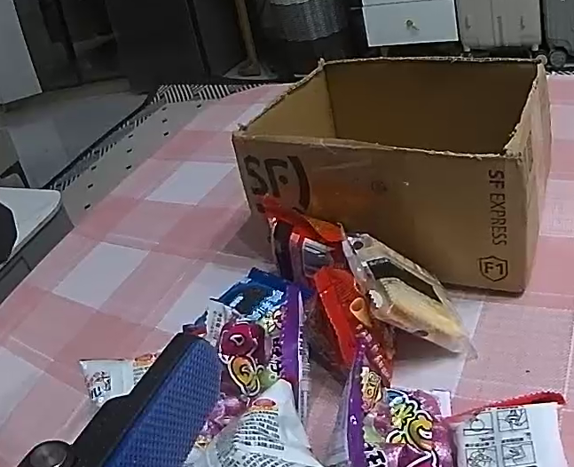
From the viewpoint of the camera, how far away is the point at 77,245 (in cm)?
53.9

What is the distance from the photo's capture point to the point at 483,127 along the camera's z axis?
40.8cm

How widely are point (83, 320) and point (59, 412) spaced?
9.3cm

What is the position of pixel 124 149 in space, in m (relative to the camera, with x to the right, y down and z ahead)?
(-0.650, -0.308, 2.066)

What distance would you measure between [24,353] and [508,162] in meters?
0.40

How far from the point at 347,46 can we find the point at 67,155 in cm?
124.6

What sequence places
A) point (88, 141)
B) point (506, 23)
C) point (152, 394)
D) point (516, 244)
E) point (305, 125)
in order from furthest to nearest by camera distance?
point (88, 141), point (506, 23), point (305, 125), point (516, 244), point (152, 394)

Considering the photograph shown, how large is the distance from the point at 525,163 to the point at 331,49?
74.65 inches

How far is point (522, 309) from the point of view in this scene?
0.31 meters

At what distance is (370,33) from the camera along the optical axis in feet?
6.20

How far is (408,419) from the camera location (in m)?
0.24

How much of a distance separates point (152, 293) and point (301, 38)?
1.78 meters

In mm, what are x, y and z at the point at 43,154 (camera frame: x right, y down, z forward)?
(-1117, -316, 2272)

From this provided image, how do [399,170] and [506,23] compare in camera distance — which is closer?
[399,170]

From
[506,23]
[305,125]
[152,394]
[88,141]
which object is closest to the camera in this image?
[152,394]

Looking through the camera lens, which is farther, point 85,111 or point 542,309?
point 85,111

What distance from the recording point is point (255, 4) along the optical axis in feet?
6.97

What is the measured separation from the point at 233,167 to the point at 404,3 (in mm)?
1458

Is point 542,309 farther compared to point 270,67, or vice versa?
point 270,67

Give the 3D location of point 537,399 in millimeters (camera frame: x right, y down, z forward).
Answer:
(121, 87, 245)

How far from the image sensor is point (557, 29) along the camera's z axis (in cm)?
153.7

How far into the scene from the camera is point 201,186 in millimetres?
562

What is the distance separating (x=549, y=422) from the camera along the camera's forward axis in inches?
8.50
